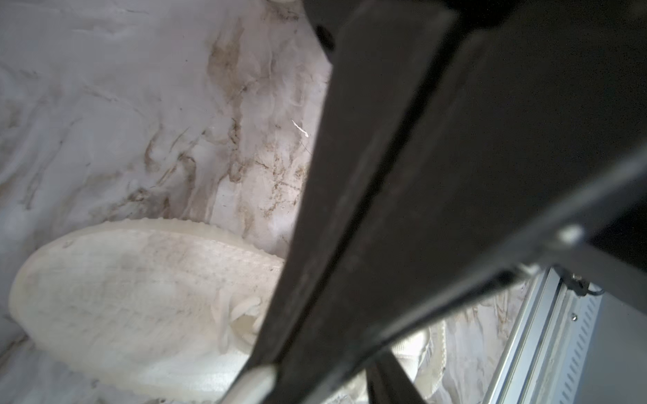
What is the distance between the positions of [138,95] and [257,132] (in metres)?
0.078

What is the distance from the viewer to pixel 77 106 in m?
0.144

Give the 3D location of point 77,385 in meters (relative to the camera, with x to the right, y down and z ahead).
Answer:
(-0.136, 0.094, 0.123)

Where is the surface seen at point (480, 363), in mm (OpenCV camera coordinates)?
(162, 156, 235)

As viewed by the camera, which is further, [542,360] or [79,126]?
[542,360]

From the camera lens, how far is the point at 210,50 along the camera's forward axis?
181 mm

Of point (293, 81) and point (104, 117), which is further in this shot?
point (293, 81)

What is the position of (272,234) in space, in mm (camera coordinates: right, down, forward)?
(-39, 24, 176)

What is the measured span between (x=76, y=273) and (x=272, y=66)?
180mm

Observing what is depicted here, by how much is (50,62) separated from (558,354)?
0.545 m

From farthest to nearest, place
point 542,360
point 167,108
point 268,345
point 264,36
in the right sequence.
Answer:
point 542,360
point 264,36
point 167,108
point 268,345

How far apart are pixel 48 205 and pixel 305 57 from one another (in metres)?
0.202

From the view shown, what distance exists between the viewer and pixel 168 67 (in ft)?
0.551

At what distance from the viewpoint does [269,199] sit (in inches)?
7.07

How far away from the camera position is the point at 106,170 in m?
0.145

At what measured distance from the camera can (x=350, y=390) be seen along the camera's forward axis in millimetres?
178

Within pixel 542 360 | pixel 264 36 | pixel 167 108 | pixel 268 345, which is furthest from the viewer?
pixel 542 360

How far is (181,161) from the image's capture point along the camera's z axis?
161 mm

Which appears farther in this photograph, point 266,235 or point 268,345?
point 266,235

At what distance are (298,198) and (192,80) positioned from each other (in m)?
0.111

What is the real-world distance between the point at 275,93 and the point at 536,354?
39.2 centimetres

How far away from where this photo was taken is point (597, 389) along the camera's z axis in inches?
12.02

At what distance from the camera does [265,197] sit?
0.179 m
